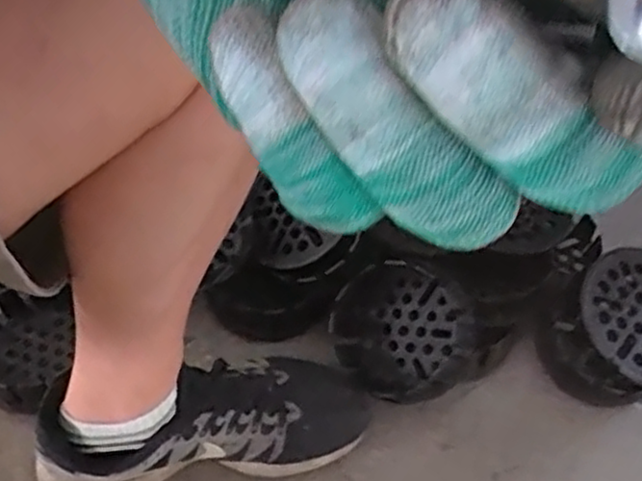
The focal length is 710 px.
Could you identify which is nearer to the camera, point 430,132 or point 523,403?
point 430,132

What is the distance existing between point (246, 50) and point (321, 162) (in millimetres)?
25

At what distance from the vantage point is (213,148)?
362mm

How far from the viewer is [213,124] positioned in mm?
344

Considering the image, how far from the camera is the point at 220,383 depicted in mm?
592

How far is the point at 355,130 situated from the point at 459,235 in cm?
3.1

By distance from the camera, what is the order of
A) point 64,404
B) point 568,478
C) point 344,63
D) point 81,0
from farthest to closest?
point 568,478
point 64,404
point 81,0
point 344,63

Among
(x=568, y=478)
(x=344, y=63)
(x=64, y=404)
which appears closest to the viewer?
(x=344, y=63)

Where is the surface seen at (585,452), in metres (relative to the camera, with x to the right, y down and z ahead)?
(0.234, 0.188, 0.630)

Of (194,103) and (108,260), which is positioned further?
(108,260)

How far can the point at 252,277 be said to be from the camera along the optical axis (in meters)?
0.717

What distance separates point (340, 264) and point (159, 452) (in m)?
0.229

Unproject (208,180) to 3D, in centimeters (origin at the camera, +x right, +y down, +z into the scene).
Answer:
(-6.2, -3.3, 39.2)

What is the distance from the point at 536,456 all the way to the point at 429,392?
111 mm

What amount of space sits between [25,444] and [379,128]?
63.6 centimetres

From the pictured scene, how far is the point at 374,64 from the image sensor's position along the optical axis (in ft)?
0.380

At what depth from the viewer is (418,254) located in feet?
2.034

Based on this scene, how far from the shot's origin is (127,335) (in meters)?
0.484

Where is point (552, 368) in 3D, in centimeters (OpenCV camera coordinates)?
(22.0, 12.2, 67.5)

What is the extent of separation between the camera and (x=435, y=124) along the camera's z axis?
0.120 metres

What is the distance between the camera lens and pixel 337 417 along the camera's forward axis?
2.018 ft

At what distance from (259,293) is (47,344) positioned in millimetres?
216

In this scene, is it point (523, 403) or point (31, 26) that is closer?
point (31, 26)
